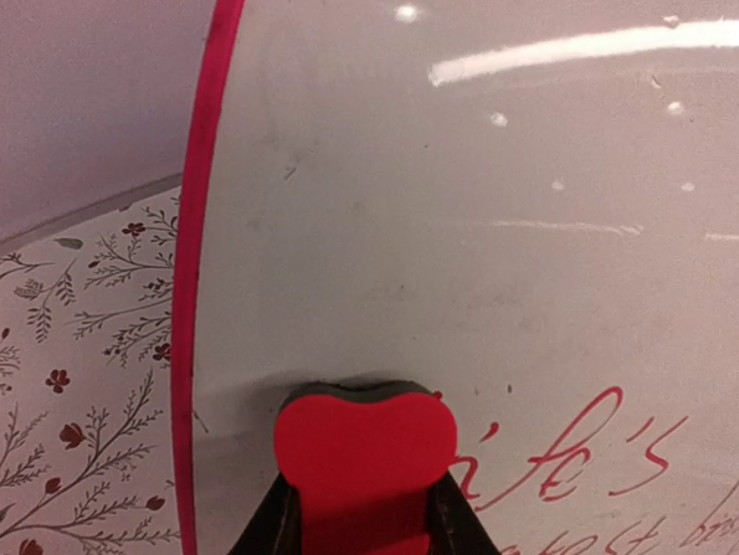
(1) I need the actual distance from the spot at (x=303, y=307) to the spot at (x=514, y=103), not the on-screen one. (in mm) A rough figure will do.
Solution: 63
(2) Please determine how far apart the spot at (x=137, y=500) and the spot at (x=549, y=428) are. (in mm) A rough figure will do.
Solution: 202
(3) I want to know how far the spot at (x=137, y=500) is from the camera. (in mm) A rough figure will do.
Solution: 180
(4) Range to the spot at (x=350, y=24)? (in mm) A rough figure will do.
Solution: 72
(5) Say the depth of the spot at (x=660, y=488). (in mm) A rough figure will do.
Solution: 124
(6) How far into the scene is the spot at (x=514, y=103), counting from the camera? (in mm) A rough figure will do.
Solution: 78
